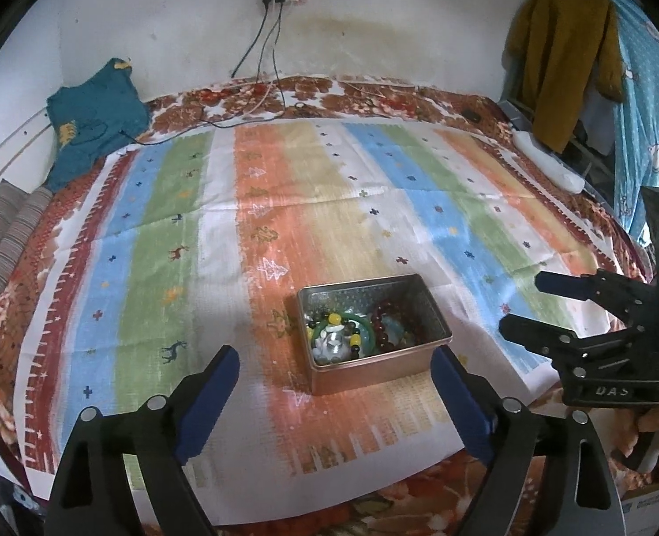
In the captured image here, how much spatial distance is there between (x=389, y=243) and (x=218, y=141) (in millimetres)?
514

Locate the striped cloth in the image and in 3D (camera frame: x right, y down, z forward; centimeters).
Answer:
(286,198), at (-7.7, -12.2, 46.4)

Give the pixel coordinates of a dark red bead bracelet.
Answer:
(380, 329)

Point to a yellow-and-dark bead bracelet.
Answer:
[336, 320]

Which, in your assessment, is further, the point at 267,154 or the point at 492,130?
the point at 492,130

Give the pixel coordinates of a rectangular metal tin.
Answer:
(376, 375)

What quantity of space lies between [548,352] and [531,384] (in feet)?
0.678

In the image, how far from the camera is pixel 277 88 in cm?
84.1

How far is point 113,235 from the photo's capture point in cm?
37.2

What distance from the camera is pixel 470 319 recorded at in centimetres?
32.4

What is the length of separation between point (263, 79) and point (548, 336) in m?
1.150

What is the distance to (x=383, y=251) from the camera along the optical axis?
402 mm

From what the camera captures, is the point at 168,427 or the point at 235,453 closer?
the point at 168,427

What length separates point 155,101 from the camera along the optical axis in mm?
739

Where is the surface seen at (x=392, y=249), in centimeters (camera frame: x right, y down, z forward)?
(9.6, -2.8, 40.7)

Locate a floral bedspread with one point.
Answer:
[374, 521]

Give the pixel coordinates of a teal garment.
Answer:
(94, 119)

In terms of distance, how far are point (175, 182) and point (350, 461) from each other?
56.7cm

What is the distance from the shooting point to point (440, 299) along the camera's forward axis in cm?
34.1

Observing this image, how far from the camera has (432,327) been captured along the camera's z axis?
268 mm

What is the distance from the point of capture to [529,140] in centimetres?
83.1

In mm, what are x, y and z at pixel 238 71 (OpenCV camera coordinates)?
(-360, -774, 819)
